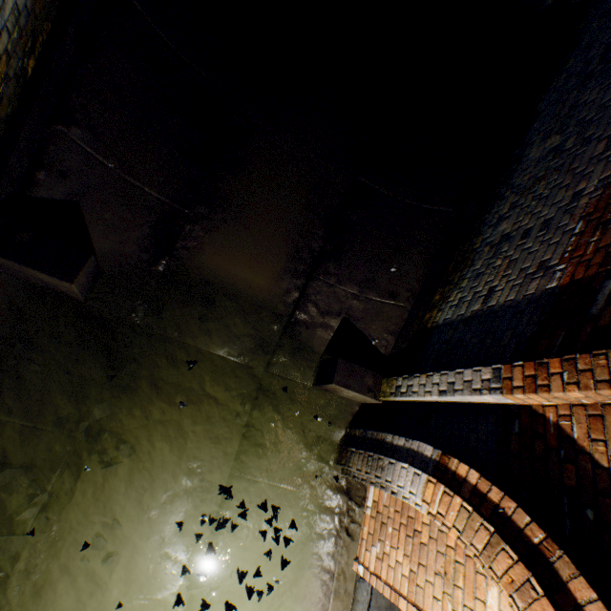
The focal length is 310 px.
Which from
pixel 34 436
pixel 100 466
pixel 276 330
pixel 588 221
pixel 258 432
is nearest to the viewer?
pixel 588 221

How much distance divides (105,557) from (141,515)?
418 millimetres

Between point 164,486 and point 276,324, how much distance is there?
2.21m

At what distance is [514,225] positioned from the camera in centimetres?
330

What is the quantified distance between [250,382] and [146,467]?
144 cm

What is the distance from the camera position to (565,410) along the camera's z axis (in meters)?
2.17

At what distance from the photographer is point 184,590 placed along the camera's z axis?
3178 millimetres

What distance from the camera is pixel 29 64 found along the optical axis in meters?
2.50

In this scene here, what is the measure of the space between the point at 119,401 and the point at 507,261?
14.5ft

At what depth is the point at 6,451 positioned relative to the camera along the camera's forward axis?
2.77m

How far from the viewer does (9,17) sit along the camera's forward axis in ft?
7.11

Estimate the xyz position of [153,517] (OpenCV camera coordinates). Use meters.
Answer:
(-1.61, 2.24, 3.23)

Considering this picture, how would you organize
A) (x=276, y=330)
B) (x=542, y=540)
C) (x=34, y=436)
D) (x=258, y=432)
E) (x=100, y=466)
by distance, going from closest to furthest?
(x=542, y=540) → (x=34, y=436) → (x=100, y=466) → (x=258, y=432) → (x=276, y=330)

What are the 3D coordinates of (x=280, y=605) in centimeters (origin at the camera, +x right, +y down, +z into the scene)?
(-27, 321, 327)

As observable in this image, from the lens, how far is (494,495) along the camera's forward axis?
213cm

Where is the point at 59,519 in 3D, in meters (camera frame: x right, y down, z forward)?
(-2.35, 2.05, 2.92)

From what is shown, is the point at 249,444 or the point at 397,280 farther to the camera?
the point at 397,280

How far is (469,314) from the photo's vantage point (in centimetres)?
335

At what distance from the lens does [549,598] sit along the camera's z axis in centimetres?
165

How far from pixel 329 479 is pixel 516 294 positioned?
295 cm

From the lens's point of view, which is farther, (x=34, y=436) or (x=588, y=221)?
(x=34, y=436)

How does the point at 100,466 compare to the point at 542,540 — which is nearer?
the point at 542,540

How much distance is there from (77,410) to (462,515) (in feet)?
11.8
